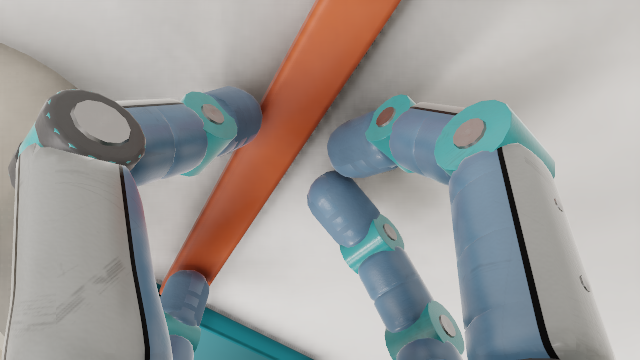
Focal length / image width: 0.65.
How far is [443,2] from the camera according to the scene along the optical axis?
100mm

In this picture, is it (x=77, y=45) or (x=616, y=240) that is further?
(x=616, y=240)

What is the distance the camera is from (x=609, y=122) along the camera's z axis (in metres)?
0.12

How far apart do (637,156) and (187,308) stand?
0.490ft

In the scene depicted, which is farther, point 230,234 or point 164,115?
point 230,234

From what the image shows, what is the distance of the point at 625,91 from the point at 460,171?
0.260 feet

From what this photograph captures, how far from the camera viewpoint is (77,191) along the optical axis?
0.06m

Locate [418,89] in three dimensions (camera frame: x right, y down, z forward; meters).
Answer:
(0.027, -0.025, 0.115)

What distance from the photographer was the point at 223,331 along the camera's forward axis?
18.0 cm

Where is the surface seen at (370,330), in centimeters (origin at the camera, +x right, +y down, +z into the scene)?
(2.3, 6.9, 19.3)

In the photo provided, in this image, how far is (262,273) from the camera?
0.17 metres

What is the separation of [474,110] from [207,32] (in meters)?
0.07

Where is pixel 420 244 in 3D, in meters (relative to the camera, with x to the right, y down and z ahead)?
(0.037, 0.024, 0.155)

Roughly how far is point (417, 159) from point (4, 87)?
0.10m

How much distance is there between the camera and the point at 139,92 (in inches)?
4.59

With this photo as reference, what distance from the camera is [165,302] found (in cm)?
14.0

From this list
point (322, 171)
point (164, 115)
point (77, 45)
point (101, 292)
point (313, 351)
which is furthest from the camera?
point (313, 351)

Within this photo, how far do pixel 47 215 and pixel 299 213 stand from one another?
0.10 meters

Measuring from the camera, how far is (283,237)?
154 millimetres

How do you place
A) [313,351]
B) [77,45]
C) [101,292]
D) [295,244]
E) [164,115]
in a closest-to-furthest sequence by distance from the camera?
[101,292], [164,115], [77,45], [295,244], [313,351]

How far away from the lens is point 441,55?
0.11 metres

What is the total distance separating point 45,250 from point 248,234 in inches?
4.09
